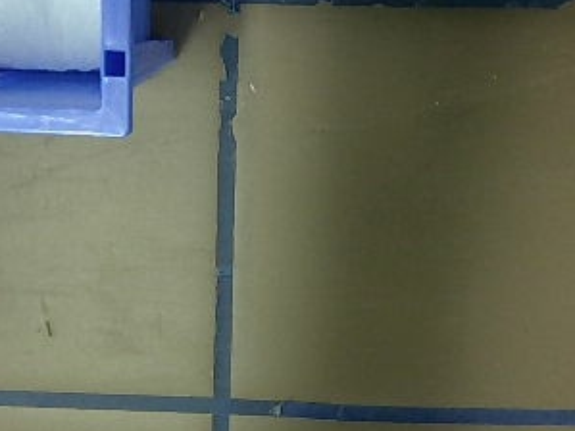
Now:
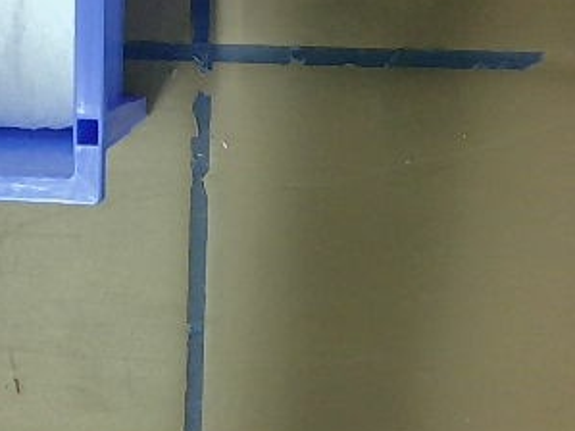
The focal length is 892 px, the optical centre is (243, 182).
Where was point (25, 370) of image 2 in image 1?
[57, 313]
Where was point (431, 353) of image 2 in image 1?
[461, 296]
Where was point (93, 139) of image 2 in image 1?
[120, 72]
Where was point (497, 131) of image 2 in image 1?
[528, 72]
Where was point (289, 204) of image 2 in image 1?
[317, 148]
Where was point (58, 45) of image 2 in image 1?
out of view
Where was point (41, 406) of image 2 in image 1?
[72, 350]
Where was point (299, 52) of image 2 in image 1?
out of view
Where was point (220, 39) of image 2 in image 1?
out of view
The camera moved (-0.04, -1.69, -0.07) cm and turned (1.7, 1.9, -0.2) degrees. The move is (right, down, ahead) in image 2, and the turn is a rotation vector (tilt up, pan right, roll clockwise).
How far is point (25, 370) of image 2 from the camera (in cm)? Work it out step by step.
Match in image 1: (57, 313)
Lens distortion: small
Without the rotation = (57, 313) rotated by (-1.7, -1.9, 0.2) degrees = (24, 341)
Disparity in y = 341 - 370 = -29 px
Pixels from centre = 341 - 182 = 159 px
Depth = (focal length * move down - pixels from centre * move ahead) / disparity = (892 * (-1.69) - 159 * (-0.07)) / (-29) = (-1507.48 - (-11.13)) / (-29) = -1496.35 / (-29) = 51.6 cm
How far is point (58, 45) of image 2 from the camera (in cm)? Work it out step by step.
Match in image 1: out of view, so can't triangulate
Estimated depth: about 45.6 cm
